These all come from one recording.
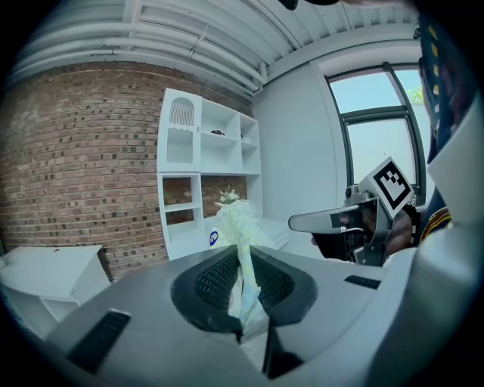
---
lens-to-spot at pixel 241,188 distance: 151 centimeters
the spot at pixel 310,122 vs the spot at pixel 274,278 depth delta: 99 centimeters
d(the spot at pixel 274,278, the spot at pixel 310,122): 151 centimeters
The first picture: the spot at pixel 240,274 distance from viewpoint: 10 centimeters
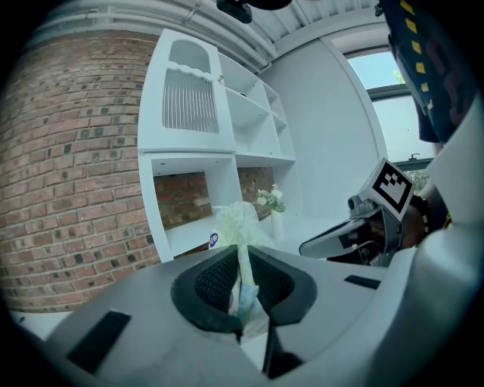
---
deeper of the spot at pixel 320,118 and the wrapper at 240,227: the spot at pixel 320,118
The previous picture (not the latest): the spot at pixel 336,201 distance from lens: 96 centimeters
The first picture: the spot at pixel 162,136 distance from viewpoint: 63 centimeters
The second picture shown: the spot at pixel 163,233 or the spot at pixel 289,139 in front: the spot at pixel 163,233
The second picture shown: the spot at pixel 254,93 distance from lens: 70 centimeters
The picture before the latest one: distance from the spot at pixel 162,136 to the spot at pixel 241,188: 107 centimeters
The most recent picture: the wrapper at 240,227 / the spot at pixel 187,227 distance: 40 centimeters
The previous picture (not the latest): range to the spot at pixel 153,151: 83 centimeters
